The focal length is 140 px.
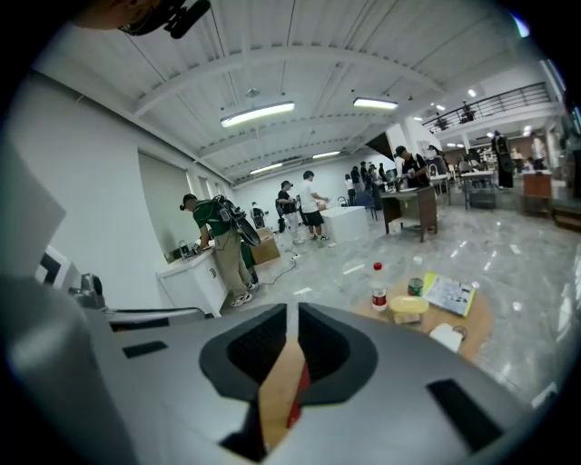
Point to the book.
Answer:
(297, 400)

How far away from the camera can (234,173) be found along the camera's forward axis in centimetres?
435.8

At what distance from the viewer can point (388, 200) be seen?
211.4 centimetres

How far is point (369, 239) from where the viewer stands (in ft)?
7.82

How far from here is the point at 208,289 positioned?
1332 mm

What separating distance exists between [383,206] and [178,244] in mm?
3537

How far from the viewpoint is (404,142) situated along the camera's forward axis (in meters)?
3.05

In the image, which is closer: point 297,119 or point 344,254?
point 344,254

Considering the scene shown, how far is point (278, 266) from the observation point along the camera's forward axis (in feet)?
8.34

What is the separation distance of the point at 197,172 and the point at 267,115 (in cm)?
208.5

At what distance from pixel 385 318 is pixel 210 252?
180.1cm

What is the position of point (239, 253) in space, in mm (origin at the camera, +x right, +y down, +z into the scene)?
(-686, 232, 1765)

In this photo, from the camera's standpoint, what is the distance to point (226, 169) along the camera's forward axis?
422.9 cm

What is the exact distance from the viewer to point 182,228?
2072 mm

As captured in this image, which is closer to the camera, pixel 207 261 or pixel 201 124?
pixel 207 261

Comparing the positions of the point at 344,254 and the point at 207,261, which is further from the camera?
the point at 344,254

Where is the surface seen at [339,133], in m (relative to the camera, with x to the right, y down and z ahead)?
(1.649, -3.419, 3.800)

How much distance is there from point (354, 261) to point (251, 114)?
2723 millimetres
